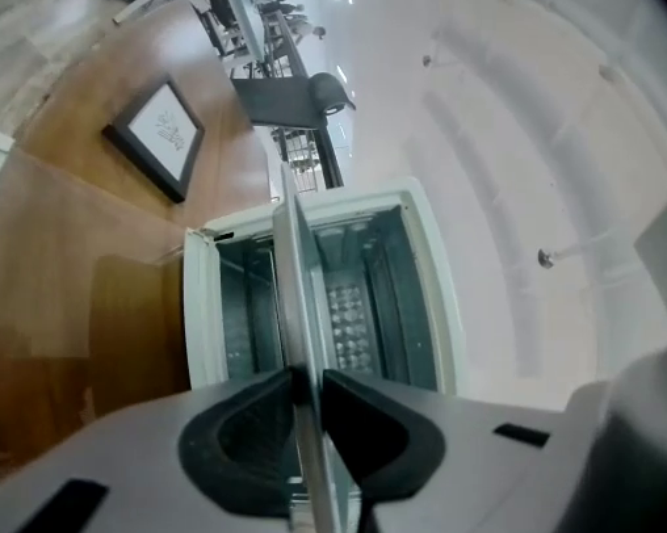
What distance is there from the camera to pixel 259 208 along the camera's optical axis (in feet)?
0.637

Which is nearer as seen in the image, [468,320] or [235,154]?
[235,154]

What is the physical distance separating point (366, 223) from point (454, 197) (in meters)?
4.459

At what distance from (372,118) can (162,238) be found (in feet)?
17.265

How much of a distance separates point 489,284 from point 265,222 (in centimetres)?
414.8

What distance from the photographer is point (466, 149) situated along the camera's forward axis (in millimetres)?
3004

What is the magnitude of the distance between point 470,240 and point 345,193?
427.2 centimetres

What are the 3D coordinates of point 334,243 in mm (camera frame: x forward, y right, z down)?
(250, 1, -29)

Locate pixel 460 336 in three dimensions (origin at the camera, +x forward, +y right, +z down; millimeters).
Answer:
(171, 123, 65)

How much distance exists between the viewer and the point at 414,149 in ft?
14.436

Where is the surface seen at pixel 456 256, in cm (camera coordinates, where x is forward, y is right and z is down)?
(400.9, 264.5, -22.3)

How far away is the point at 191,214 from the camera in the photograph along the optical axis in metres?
0.217

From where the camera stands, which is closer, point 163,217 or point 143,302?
point 143,302

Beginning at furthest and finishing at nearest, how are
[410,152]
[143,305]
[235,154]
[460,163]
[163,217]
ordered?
[410,152]
[460,163]
[235,154]
[163,217]
[143,305]

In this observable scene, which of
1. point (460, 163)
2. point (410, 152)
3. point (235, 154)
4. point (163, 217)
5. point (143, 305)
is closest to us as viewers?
point (143, 305)

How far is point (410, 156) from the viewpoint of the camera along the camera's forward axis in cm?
463.2

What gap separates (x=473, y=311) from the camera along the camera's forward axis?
3639 millimetres

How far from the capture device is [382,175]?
18.335 feet

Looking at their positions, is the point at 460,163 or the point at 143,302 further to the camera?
the point at 460,163

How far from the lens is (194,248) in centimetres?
17.5

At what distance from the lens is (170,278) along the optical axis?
165mm

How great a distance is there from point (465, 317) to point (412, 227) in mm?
4729

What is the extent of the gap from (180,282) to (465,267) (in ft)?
15.098
